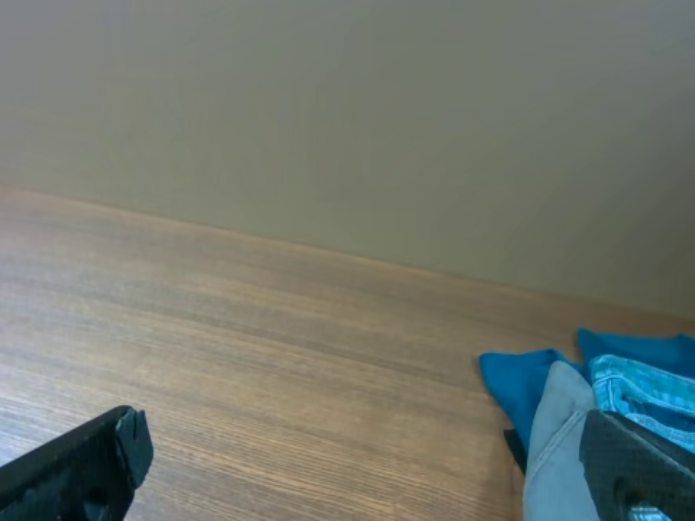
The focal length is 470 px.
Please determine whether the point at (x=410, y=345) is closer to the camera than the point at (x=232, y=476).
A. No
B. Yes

A

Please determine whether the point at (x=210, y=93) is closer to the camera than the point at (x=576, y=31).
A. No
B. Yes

A

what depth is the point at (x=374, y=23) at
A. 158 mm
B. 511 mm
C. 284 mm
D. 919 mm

B

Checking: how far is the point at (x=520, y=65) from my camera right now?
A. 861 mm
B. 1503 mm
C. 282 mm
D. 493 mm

D

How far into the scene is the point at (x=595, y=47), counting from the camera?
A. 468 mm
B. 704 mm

A

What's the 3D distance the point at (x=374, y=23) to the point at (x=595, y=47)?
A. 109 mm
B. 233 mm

B

